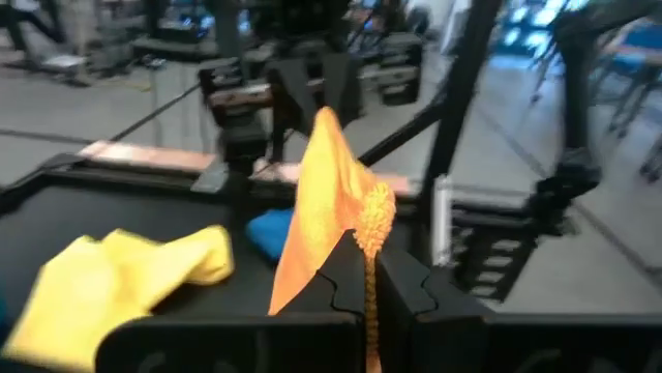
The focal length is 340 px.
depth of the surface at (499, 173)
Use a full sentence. From the look of it, the surface at (499, 173) is 272.8 cm from the camera.
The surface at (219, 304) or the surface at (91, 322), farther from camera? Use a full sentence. Of the surface at (219, 304) and the surface at (91, 322), the one with the larger depth is the surface at (219, 304).
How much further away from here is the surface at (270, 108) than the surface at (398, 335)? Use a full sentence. The range offset of the surface at (270, 108) beyond the surface at (398, 335) is 21.4 cm.
